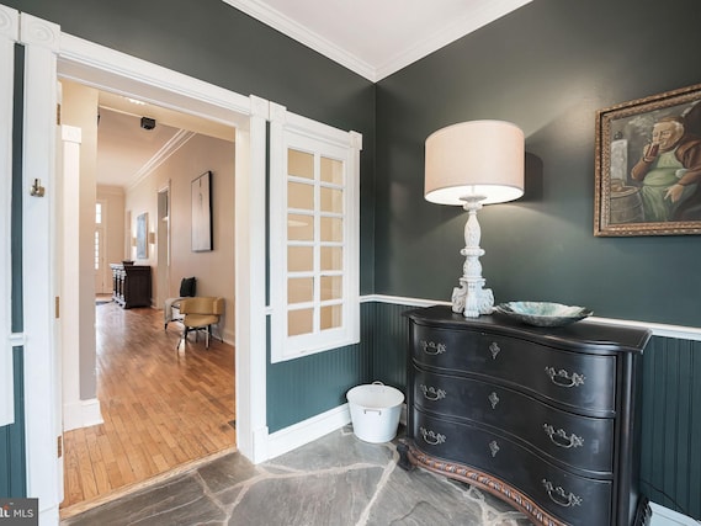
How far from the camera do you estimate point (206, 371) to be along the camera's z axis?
3679 mm

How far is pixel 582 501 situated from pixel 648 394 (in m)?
0.63

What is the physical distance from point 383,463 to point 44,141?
244 cm

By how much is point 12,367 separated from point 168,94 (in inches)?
56.9

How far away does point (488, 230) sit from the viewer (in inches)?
83.9

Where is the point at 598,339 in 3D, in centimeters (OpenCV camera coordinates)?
(97, 30, 130)

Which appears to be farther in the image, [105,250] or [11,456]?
[105,250]

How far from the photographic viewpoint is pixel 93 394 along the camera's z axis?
252 centimetres

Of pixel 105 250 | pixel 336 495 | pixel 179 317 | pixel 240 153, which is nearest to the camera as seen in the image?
pixel 336 495

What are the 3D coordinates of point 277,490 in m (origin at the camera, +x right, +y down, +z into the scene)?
(-0.40, 1.26, 1.81)

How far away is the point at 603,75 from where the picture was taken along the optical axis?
168cm

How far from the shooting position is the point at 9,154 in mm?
1309

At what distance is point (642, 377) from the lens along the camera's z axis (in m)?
1.55

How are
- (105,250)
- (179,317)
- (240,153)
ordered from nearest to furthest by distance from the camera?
(240,153), (179,317), (105,250)

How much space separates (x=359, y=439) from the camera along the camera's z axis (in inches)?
93.7

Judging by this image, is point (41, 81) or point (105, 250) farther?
point (105, 250)

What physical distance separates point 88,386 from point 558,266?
336cm

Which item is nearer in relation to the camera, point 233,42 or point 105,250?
point 233,42

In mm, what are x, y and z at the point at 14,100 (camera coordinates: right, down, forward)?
(-1365, -659, 1323)

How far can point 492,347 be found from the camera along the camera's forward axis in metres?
1.62

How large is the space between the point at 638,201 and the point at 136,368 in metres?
4.60

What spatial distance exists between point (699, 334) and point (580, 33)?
1.57 meters

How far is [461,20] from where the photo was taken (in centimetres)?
217
